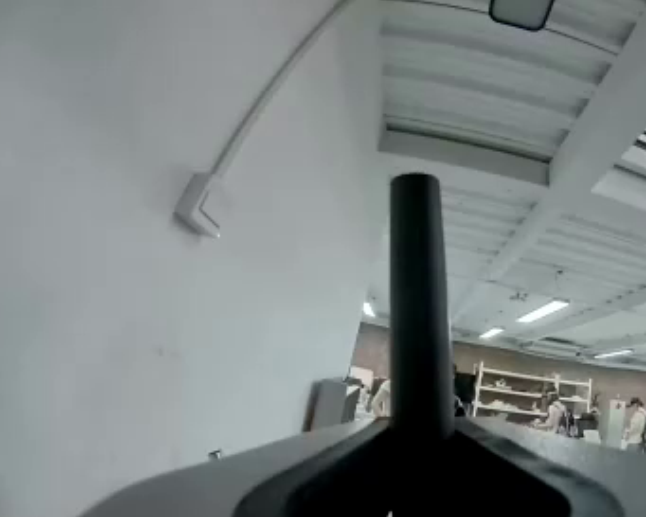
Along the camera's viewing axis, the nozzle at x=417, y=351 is 0.3 ft out.
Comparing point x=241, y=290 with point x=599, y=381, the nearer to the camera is point x=241, y=290.
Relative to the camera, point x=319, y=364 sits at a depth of 4.8 ft.
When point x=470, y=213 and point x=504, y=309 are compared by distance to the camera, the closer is point x=470, y=213.
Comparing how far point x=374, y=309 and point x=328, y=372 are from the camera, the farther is point x=374, y=309.
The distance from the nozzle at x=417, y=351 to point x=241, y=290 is 2.3 ft.
